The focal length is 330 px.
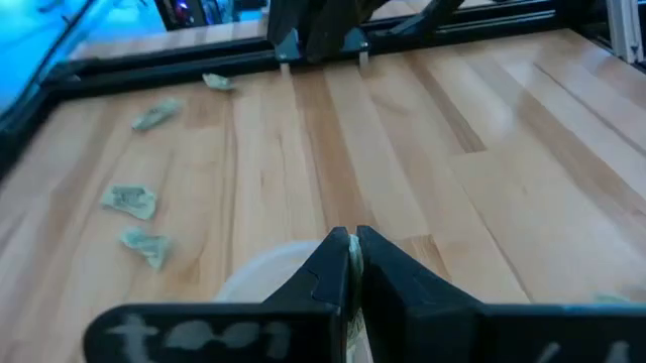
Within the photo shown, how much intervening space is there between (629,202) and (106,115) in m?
0.550

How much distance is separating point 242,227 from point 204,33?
40.9 centimetres

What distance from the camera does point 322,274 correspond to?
0.071 m

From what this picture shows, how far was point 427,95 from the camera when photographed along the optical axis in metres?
0.385

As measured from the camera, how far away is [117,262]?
0.258 metres

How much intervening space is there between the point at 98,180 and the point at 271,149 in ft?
0.573

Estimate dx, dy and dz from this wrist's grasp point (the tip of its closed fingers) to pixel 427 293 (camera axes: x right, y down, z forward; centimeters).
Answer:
(0.9, 0.2, -4.7)

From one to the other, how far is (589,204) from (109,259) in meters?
0.392

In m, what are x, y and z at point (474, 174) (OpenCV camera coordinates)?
(0.135, -0.010, 0.295)

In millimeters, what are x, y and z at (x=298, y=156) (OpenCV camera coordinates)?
(-27, -29, 328)

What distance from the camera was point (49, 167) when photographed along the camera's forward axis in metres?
0.344

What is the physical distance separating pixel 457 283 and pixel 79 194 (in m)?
0.347

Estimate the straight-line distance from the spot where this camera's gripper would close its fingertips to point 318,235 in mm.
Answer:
155

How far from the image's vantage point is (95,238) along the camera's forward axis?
0.276 m

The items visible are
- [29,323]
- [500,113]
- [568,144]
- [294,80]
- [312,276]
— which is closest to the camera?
[312,276]

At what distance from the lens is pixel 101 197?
0.304 meters

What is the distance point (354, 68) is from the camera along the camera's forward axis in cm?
44.0

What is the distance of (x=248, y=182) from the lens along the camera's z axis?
1.010ft

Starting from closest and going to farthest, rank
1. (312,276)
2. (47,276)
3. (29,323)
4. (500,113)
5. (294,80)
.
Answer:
1. (312,276)
2. (29,323)
3. (47,276)
4. (500,113)
5. (294,80)

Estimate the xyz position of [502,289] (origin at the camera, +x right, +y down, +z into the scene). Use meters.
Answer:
(0.120, 0.071, 0.221)

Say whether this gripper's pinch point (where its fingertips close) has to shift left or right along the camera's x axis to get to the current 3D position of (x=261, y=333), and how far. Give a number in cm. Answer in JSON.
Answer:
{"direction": "left", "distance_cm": 1.7}

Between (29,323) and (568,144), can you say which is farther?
(568,144)

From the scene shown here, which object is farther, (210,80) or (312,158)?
(210,80)

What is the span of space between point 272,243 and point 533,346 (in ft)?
0.771

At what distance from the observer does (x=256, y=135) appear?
13.99 inches

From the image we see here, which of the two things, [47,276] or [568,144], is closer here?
[47,276]

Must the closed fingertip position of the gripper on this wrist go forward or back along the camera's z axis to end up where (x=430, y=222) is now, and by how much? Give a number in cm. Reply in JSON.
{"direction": "forward", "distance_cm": 15.3}
